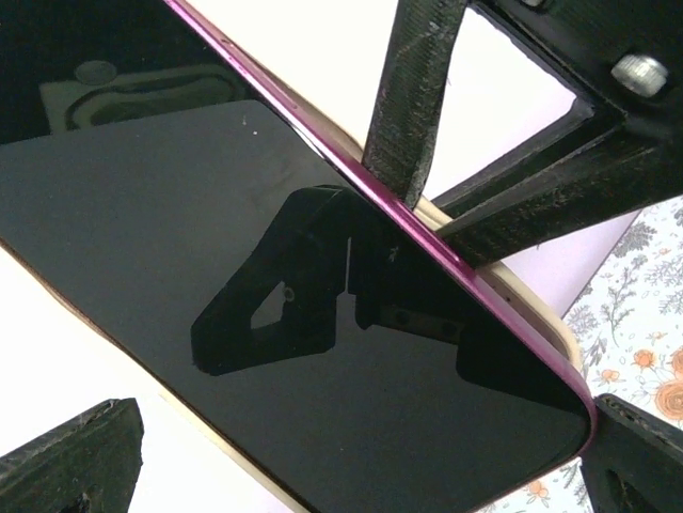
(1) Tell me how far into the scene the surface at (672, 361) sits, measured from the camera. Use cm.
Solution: 43.8 cm
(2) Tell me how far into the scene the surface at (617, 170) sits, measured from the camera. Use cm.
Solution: 7.3 cm
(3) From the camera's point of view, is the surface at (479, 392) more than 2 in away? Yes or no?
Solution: yes
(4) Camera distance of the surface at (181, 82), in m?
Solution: 0.082 m
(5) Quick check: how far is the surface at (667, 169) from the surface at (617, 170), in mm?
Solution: 7 mm
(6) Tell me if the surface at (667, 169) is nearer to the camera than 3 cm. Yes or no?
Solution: no
